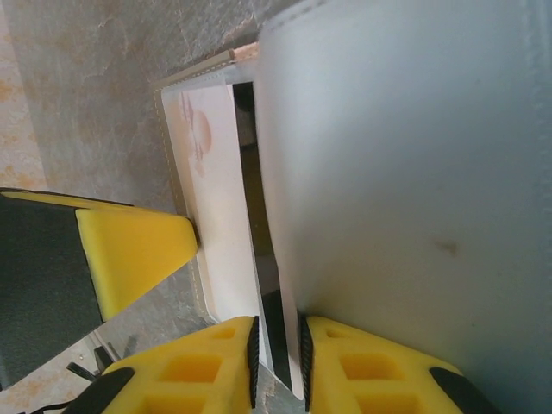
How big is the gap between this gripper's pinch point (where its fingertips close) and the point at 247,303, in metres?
0.026

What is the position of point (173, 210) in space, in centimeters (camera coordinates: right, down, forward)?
(-5.1, 0.3, 16.4)

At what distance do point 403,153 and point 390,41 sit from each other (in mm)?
22

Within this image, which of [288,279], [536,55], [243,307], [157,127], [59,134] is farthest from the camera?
[59,134]

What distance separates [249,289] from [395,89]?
7.8 centimetres

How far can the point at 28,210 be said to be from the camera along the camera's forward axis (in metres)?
0.096

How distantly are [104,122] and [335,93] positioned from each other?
0.189 meters

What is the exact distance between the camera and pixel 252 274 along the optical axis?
0.365 ft

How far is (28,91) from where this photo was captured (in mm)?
428

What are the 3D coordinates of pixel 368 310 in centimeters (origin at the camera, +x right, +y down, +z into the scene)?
(2.1, 2.5, 7.8)

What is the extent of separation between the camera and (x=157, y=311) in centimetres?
22.1

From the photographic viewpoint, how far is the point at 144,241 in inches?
4.41

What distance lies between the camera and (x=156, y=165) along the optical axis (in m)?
0.167

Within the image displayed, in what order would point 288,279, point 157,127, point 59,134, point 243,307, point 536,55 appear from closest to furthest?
1. point 536,55
2. point 288,279
3. point 243,307
4. point 157,127
5. point 59,134

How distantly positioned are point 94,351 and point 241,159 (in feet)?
1.487

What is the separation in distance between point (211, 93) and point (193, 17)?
0.100 feet

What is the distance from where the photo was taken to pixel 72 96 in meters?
0.265

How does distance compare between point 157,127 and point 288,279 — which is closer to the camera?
point 288,279

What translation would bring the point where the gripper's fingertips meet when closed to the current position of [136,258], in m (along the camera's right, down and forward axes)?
(-0.047, -0.018, 0.016)

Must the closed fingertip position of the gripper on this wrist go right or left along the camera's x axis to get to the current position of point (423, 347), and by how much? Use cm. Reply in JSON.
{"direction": "right", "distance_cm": 3.1}

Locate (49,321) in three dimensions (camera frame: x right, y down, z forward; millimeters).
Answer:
(-68, 34, 98)

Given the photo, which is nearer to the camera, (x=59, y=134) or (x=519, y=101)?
(x=519, y=101)

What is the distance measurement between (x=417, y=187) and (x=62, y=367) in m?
0.733

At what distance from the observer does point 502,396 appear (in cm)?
6.4

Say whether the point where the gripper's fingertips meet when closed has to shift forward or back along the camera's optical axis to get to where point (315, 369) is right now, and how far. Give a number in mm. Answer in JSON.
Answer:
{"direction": "back", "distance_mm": 23}

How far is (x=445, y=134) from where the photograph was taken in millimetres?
62

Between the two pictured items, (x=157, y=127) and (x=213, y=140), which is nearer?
(x=213, y=140)
